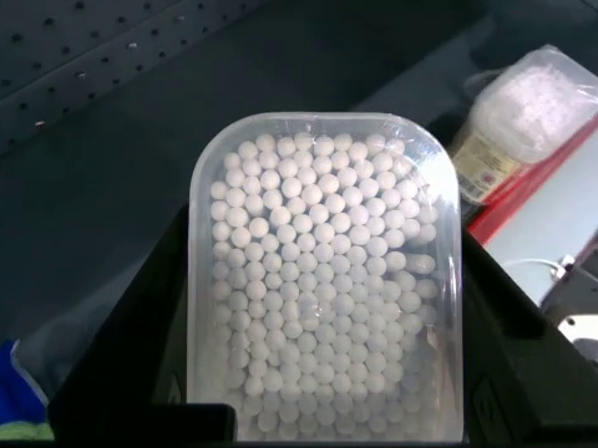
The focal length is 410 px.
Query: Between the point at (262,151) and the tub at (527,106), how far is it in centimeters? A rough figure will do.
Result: 22 centimeters
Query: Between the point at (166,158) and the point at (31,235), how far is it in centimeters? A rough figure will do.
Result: 11 centimeters
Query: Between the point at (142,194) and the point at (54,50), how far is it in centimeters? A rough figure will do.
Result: 12 centimeters
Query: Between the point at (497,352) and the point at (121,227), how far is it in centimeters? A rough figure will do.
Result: 28 centimeters
